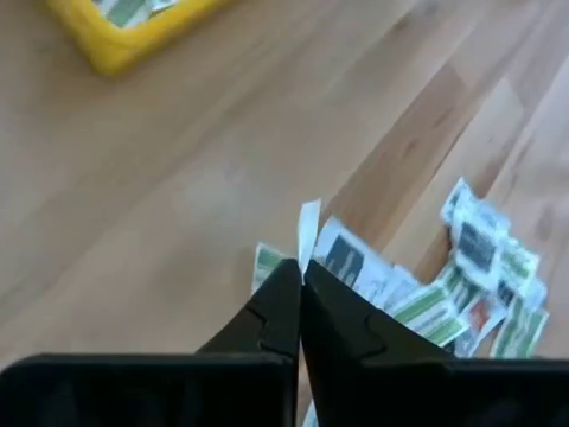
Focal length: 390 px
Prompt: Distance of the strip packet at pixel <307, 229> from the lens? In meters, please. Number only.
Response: 0.196

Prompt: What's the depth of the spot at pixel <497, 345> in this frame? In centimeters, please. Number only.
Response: 26.0

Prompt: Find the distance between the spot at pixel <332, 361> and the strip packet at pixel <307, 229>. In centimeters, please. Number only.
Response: 12.6

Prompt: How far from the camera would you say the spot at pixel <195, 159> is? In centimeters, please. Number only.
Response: 17.0

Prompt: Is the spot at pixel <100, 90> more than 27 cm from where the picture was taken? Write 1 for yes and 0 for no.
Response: 0

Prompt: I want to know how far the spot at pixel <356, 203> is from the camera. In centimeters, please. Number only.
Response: 21.5

